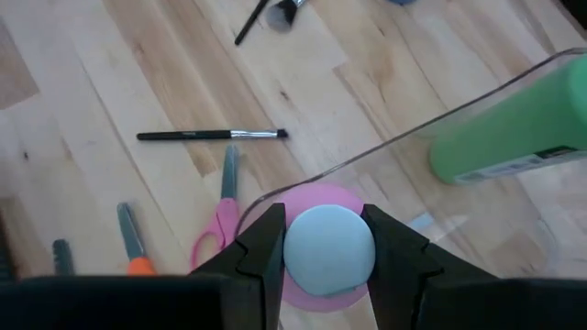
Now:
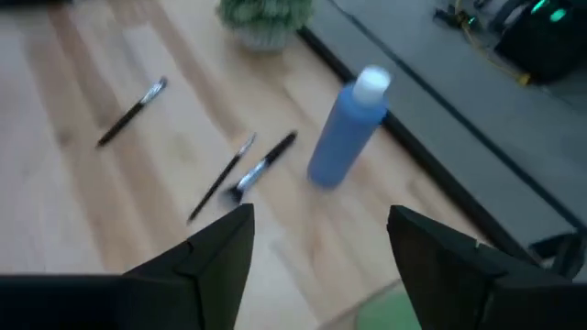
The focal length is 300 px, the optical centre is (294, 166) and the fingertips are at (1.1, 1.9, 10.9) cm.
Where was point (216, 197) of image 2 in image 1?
[266, 14]
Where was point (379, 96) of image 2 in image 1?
out of view
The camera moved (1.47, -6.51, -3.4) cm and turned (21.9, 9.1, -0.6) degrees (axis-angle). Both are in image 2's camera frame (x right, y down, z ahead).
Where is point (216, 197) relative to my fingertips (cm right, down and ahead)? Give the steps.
Same point in image 1: (266, 14)
Lens distortion: small
With the camera's turn undone = (266, 14) rotated by (-21.9, -9.1, 0.6) degrees = (223, 138)
Parallax in y = 138 - 197 = -59 px
Pixels from centre = 138 - 166 = -28 px
Depth = (focal length * move down - pixels from centre * move ahead) / parallax = (300 * (-6.51) - (-28) * (-3.4)) / (-59) = (-1953 - 95.2) / (-59) = -2048.2 / (-59) = 34.7 cm
Right of the camera = (x - centre x) * depth / focal length = (216 - 294) * 34.7 / 300 = -9.0 cm
Down from the camera = (y - centre y) * depth / focal length = (197 - 166) * 34.7 / 300 = 3.6 cm
From the fingertips = (right, down, depth) - fingertips = (-9.0, 3.6, 34.7) - (1.1, 1.9, 10.9) = (-10.1, 1.7, 23.8) cm
Is that point where the fingertips would close? no
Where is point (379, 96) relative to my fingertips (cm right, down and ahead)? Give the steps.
Same point in image 1: out of view, so can't triangulate
Depth by eye ≈ 26.8 cm
Right of the camera = (x - centre x) * depth / focal length = (379 - 294) * 26.8 / 300 = 7.6 cm
Down from the camera = (y - centre y) * depth / focal length = (96 - 166) * 26.8 / 300 = -6.3 cm
From the fingertips = (right, down, depth) - fingertips = (7.6, -6.3, 26.8) - (1.1, 1.9, 10.9) = (6.5, -8.2, 15.9) cm
Is that point where the fingertips would close? no
